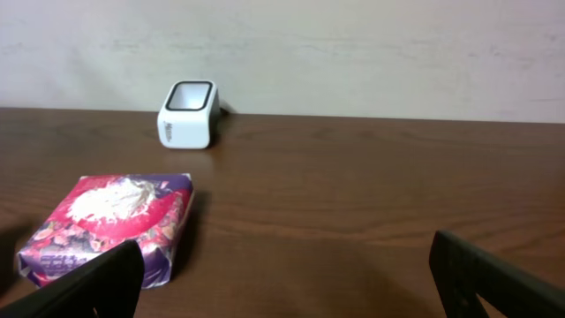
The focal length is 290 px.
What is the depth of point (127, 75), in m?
0.61
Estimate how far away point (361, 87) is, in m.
0.57
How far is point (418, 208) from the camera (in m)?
0.36
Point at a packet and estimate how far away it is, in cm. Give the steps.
Position in the image: (111, 220)
Opposite edges: (37, 230), (181, 230)
Span in pixels = 181 - 37 = 144 px
Real span ~ 12.8 cm
Distance from the camera = focal length * real span / span in pixels = 290 * 12.8 / 144 = 25.8 cm
